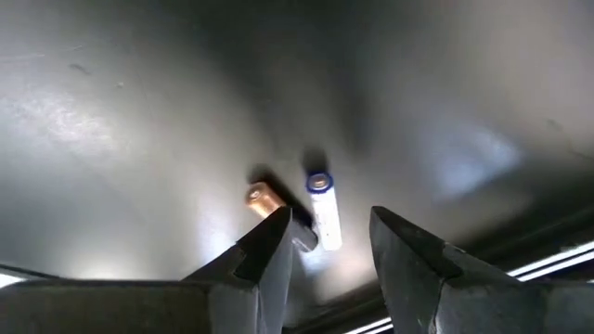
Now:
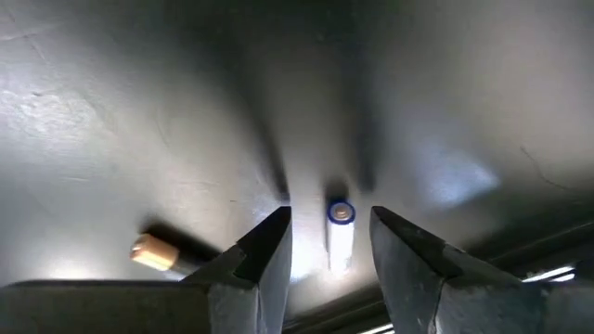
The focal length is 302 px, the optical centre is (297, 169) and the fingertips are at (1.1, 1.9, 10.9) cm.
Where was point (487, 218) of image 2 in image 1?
[511, 198]
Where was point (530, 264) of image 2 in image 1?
[566, 238]
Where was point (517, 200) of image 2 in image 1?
[545, 178]
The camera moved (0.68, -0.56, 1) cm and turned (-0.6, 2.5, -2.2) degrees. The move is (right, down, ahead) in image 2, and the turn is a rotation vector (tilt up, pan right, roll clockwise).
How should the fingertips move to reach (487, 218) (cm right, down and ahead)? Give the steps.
Match in image 1: (511, 198)
Lens distortion: small
With the camera's turn undone = (511, 198) rotated by (0.6, -2.5, 2.2) degrees = (490, 202)
Parallax in y = 202 - 218 = -16 px
Pixels from centre = 202 - 169 = 33 px
Depth = (focal length * move down - pixels from centre * move ahead) / parallax = (302 * (-0.56) - 33 * 1) / (-16) = (-169.12 - 33) / (-16) = -202.12 / (-16) = 12.6 cm
Right of the camera = (x - centre x) * depth / focal length = (487 - 297) * 12.6 / 302 = 7.9 cm
Down from the camera = (y - centre y) * depth / focal length = (218 - 169) * 12.6 / 302 = 2.0 cm
Offset = (right, down, depth) - fingertips = (7.9, 2.0, 12.6) - (1.1, 1.9, 10.9) = (6.8, 0.1, 1.7) cm
Between the fingers? no
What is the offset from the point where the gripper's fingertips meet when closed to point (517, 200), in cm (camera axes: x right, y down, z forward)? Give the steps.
Match in image 1: (545, 178)
Lens distortion: small
With the camera's turn undone = (545, 178) rotated by (0.6, -2.5, 2.2) degrees = (523, 184)
Parallax in y = 184 - 200 = -16 px
Pixels from centre = 184 - 169 = 15 px
Depth = (focal length * move down - pixels from centre * move ahead) / parallax = (302 * (-0.56) - 15 * 1) / (-16) = (-169.12 - 15) / (-16) = -184.12 / (-16) = 11.5 cm
Right of the camera = (x - centre x) * depth / focal length = (517 - 297) * 11.5 / 302 = 8.4 cm
Down from the camera = (y - centre y) * depth / focal length = (200 - 169) * 11.5 / 302 = 1.2 cm
Offset = (right, down, depth) - fingertips = (8.4, 1.2, 11.5) - (1.1, 1.9, 10.9) = (7.3, -0.7, 0.6) cm
Between the fingers? no
